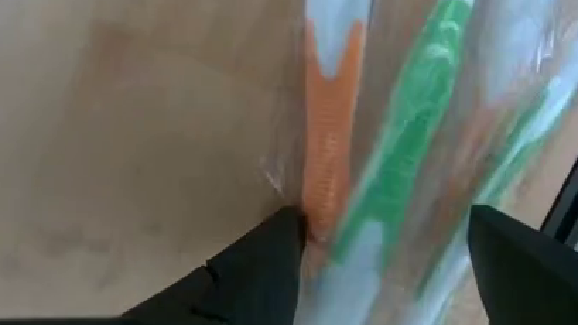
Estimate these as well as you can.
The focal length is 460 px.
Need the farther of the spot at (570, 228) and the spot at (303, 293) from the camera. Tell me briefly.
The spot at (570, 228) is farther.

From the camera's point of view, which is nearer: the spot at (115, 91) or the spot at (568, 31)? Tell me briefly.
The spot at (115, 91) is the nearer one.

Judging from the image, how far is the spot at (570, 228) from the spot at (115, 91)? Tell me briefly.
About 15.2 centimetres apart.

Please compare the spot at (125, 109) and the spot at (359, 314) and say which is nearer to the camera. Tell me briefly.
Looks like the spot at (125, 109).

